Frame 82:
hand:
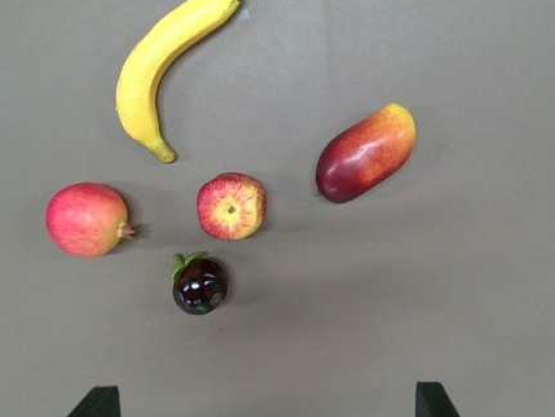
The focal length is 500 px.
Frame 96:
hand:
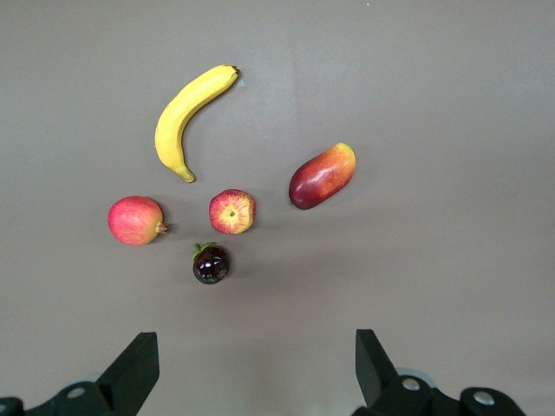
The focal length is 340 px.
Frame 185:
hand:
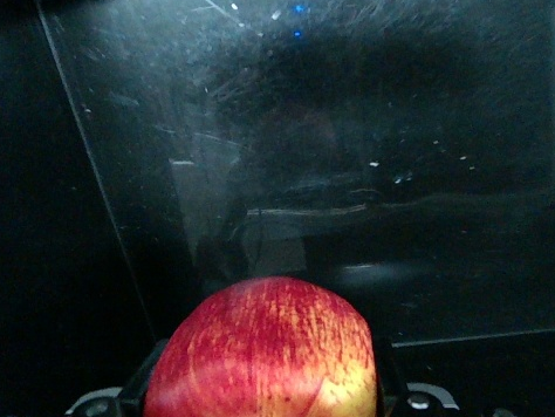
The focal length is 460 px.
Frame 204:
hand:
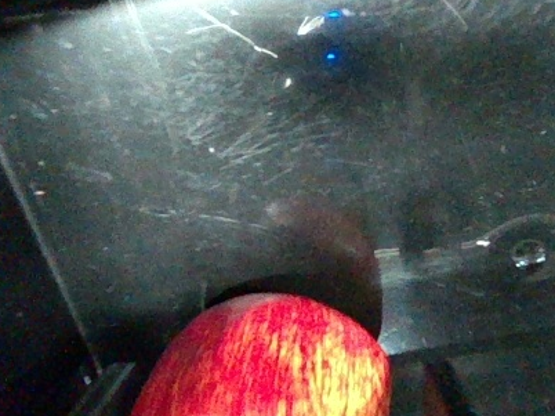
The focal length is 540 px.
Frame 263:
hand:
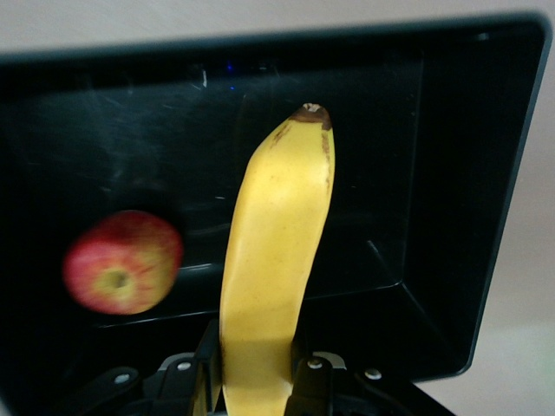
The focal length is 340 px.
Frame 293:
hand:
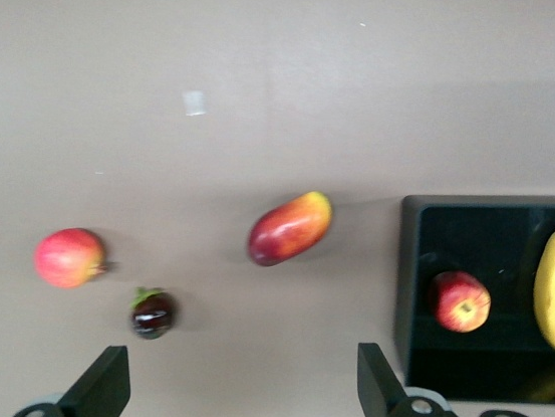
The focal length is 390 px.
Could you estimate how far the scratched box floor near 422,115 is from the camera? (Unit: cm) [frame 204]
Roughly 14.6 centimetres.

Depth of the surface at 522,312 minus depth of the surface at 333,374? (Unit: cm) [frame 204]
Roughly 3.1 centimetres.

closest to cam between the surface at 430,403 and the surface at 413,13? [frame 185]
The surface at 430,403.

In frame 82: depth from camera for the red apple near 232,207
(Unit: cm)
Roughly 49.8 centimetres.

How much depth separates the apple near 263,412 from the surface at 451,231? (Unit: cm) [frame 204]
Roughly 3.3 centimetres.

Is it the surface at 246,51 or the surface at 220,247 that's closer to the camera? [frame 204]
The surface at 246,51.

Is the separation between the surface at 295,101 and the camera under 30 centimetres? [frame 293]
No.

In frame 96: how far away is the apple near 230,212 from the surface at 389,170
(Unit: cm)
Roughly 26.5 centimetres.

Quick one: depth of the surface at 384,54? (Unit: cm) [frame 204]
Roughly 14.0 centimetres.

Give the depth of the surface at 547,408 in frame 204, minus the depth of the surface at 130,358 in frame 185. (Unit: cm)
-5.6 centimetres.

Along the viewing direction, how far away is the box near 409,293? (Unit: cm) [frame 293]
Roughly 44.9 centimetres.

